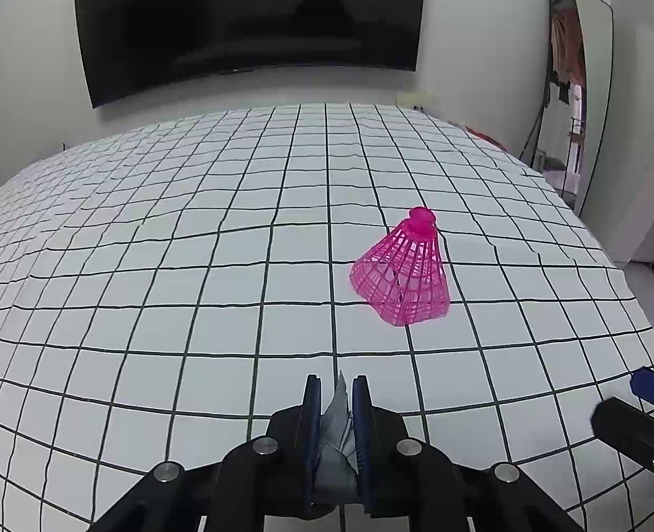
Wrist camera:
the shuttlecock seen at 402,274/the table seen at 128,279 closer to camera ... The shuttlecock.
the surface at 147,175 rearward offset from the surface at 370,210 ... 7.7 centimetres.
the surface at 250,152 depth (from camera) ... 39.1 centimetres.
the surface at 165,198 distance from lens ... 31.6 centimetres.
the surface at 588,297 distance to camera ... 21.6 centimetres.
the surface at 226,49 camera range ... 100.1 centimetres.
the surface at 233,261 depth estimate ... 24.0 centimetres.
